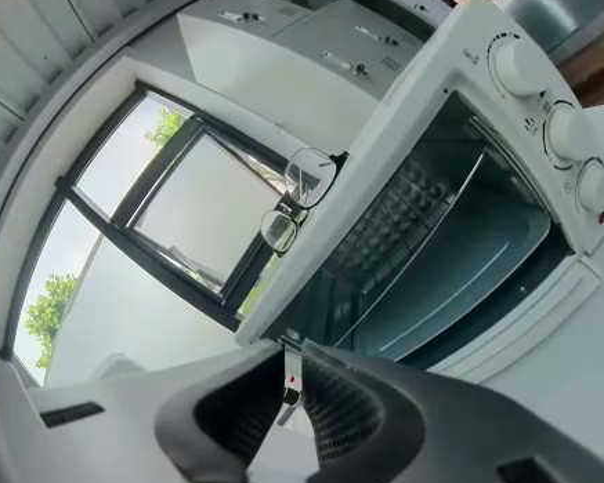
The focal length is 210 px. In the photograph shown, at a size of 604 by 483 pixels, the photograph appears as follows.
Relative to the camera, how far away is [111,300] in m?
0.963

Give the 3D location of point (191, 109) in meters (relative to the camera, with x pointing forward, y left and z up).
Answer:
(1.116, 0.704, 0.856)

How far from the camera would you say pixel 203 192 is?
4.119 ft

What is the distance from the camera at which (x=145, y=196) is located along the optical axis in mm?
1065

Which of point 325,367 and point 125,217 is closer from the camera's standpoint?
point 325,367

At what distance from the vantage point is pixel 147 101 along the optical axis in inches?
46.68

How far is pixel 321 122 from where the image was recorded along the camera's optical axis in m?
0.769

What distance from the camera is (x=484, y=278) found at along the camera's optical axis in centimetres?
19.1

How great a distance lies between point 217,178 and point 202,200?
0.181m

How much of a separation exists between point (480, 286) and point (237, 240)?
1.303 metres

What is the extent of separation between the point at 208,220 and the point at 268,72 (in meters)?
0.928

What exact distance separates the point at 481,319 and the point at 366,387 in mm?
241

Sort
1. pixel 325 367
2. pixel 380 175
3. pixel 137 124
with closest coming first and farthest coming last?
pixel 325 367, pixel 380 175, pixel 137 124

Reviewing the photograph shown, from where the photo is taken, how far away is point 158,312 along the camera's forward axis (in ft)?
3.302

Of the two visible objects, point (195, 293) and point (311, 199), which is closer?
point (311, 199)

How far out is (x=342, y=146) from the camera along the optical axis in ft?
2.763

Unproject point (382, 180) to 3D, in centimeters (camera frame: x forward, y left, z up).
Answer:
(13.8, -5.6, 4.3)

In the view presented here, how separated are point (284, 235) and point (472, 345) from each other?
0.259m

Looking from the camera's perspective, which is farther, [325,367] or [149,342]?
[149,342]

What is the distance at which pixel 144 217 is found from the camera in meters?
1.105

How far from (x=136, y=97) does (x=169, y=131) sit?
47.4 cm

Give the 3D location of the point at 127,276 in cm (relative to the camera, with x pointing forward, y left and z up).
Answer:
(99.8, 102.2, -20.7)

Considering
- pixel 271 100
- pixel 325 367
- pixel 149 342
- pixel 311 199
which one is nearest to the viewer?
pixel 325 367
